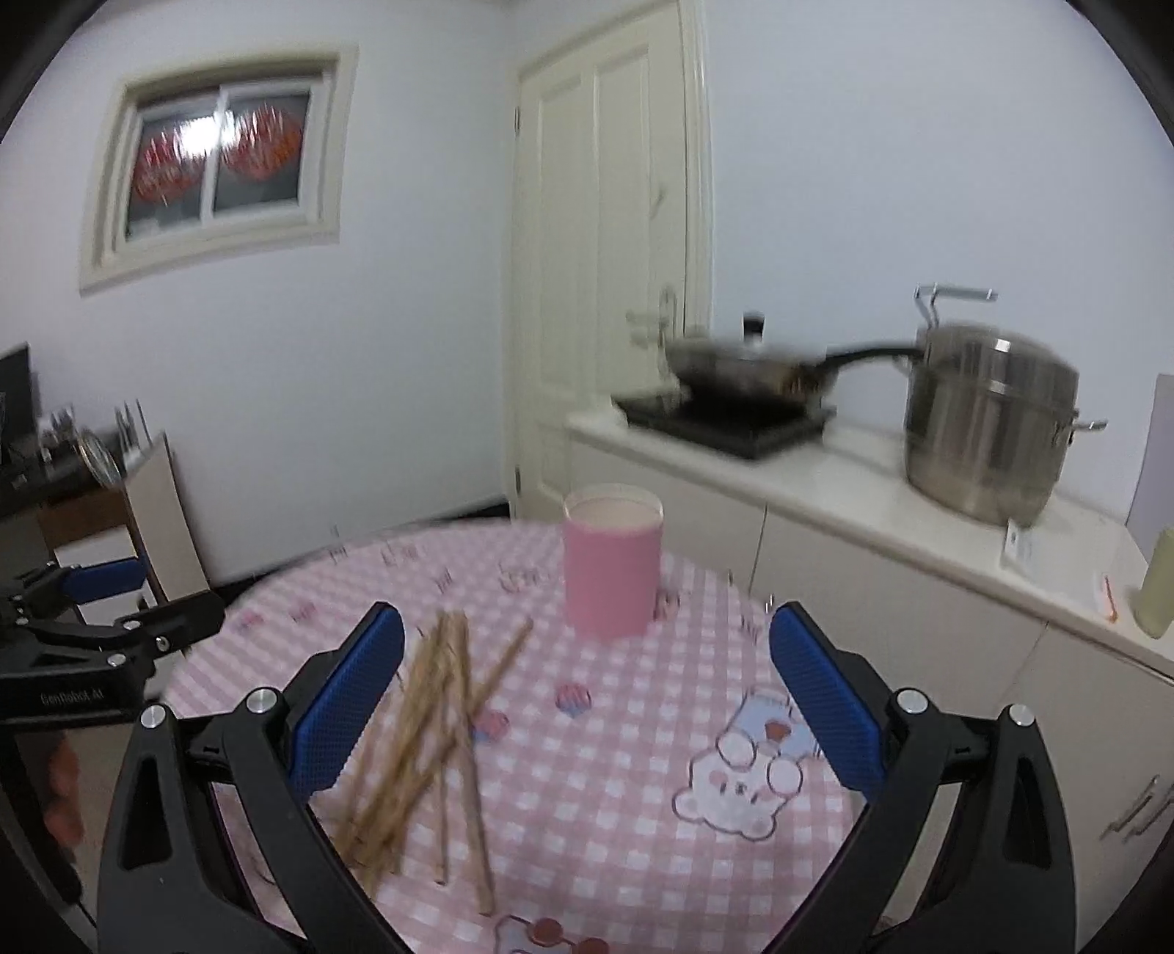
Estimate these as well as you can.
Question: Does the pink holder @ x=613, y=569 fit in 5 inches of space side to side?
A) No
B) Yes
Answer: B

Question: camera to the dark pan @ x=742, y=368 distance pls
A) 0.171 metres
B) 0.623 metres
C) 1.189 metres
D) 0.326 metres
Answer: B

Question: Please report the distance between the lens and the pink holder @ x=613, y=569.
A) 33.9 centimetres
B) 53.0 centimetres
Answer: A

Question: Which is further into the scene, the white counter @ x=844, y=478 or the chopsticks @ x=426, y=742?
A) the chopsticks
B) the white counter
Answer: B

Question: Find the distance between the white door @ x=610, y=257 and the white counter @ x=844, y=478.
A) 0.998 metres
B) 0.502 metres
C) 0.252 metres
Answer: A

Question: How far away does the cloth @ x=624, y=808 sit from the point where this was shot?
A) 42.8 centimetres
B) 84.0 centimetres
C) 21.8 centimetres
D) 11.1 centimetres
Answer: C

